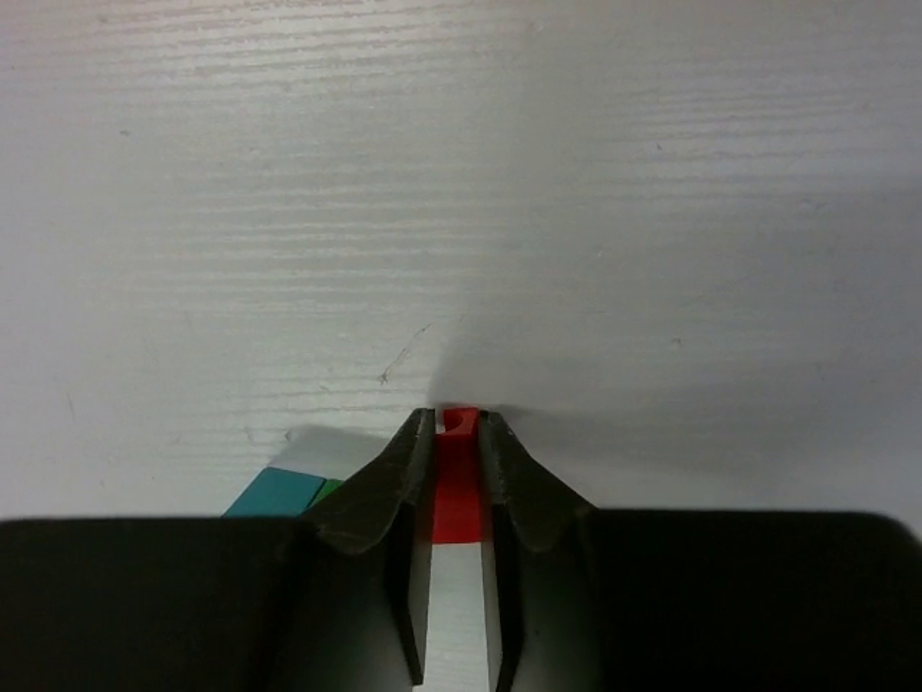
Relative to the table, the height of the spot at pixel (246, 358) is 0.0 in.
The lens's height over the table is 5.4 in.
